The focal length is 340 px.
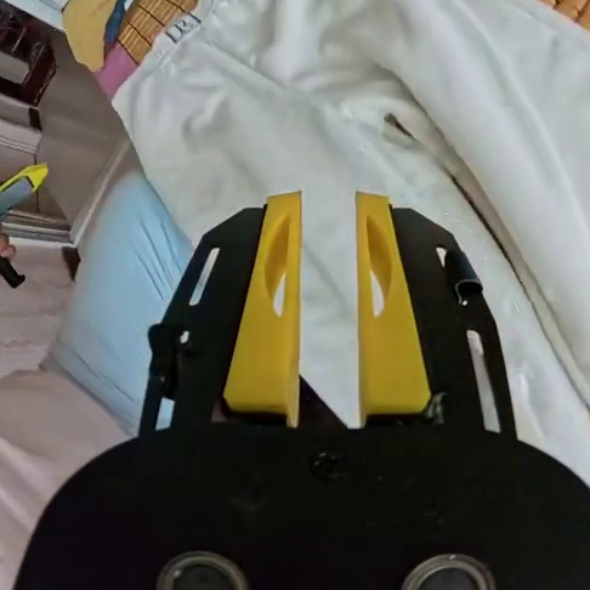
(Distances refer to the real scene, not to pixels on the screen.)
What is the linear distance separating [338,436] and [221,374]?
0.091 feet

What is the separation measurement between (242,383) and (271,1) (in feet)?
1.254

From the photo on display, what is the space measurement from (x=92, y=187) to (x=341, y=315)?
1695mm

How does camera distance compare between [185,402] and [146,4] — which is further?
[146,4]

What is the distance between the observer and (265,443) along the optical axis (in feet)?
0.185

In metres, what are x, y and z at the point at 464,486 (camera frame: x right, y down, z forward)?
(0.025, 0.033, 0.048)

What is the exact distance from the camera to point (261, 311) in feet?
0.267

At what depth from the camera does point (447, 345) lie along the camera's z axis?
0.071 m

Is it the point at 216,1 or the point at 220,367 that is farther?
the point at 216,1

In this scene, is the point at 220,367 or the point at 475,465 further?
the point at 220,367

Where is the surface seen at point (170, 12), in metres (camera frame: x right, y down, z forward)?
(-0.234, -0.459, 0.424)

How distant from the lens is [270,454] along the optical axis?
2.17 inches

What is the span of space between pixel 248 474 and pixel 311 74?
309mm

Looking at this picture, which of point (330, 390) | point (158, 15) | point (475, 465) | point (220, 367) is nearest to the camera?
point (475, 465)

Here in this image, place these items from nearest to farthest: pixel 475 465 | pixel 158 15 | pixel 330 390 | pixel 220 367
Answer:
pixel 475 465 < pixel 220 367 < pixel 330 390 < pixel 158 15

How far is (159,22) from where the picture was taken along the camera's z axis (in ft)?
1.441

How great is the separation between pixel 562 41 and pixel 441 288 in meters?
0.280

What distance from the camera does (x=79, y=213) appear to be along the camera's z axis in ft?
5.171

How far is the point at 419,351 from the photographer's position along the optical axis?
2.79 inches

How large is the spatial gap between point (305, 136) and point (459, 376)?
24.4 cm

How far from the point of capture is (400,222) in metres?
0.096

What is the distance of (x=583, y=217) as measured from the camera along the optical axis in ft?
0.604

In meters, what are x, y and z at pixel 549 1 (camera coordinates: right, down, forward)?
(0.240, -0.256, 0.174)
